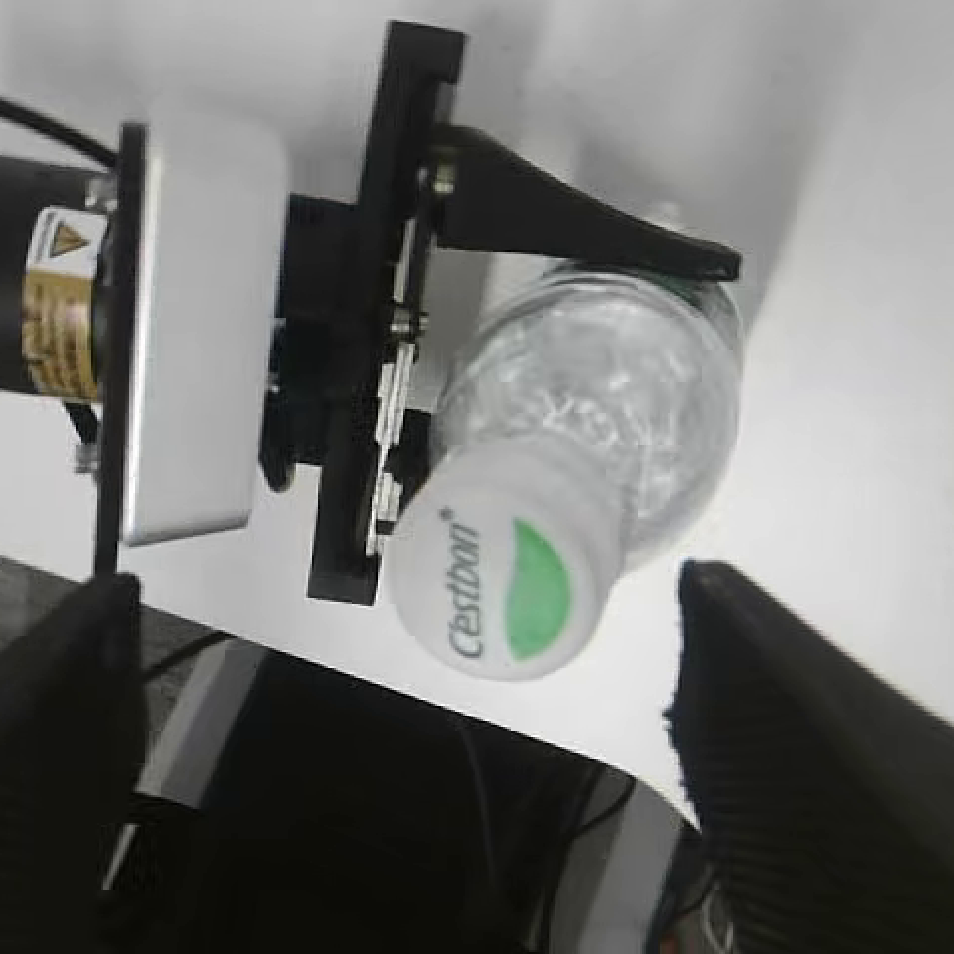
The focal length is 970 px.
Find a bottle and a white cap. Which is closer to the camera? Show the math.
Bottle: at (585, 422), depth ≈ 17.6 cm
White cap: at (505, 551), depth ≈ 13.5 cm
Compare the depths: 13.5 < 17.6
Closer to the camera: white cap
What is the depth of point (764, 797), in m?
0.09
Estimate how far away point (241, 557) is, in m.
0.37
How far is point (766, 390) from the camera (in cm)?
28.6
